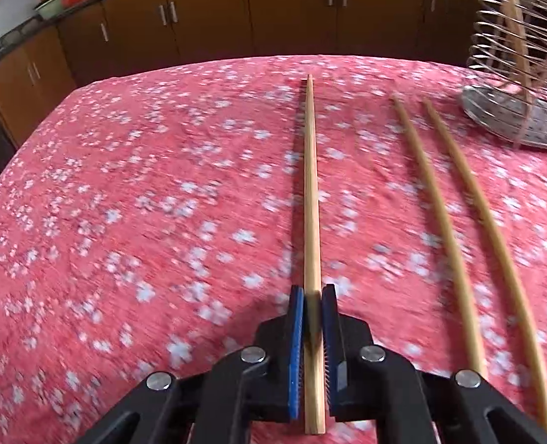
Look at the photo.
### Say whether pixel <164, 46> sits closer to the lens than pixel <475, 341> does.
No

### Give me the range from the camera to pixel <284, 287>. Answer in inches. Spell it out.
Five inches

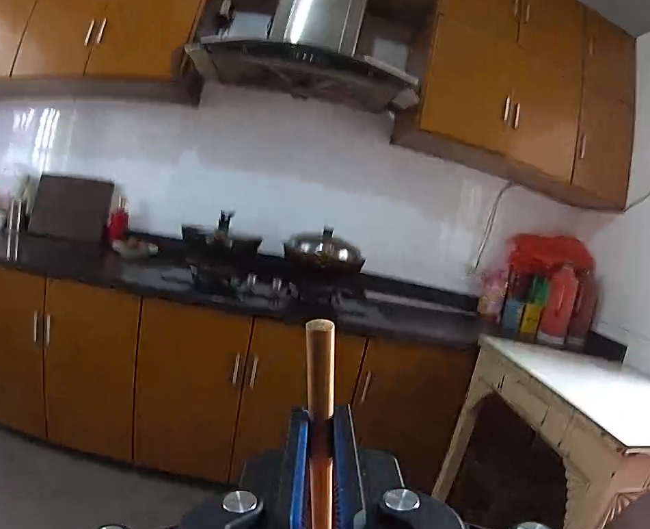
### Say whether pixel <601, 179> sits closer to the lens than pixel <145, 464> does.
No

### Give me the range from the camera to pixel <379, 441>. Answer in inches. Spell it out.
Fifty-five inches

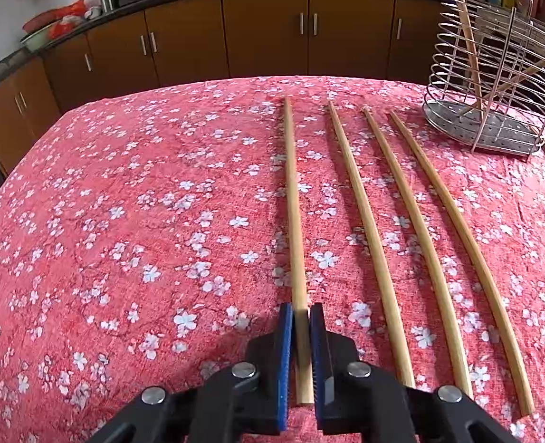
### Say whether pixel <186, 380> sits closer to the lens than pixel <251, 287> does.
Yes

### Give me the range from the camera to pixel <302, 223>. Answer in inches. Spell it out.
Six inches

